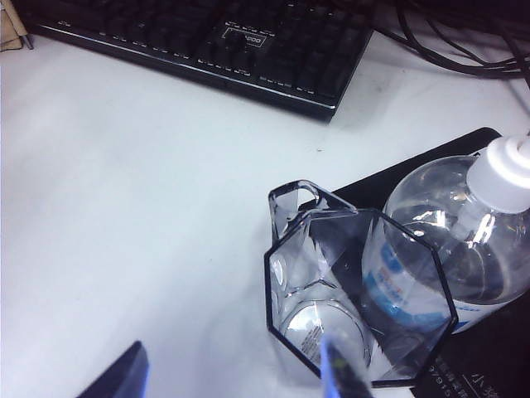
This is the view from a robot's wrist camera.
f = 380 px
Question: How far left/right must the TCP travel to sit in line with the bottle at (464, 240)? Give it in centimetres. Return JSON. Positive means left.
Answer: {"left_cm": -10.2}

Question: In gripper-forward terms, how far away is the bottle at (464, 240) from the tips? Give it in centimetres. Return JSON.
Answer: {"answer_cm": 8.7}

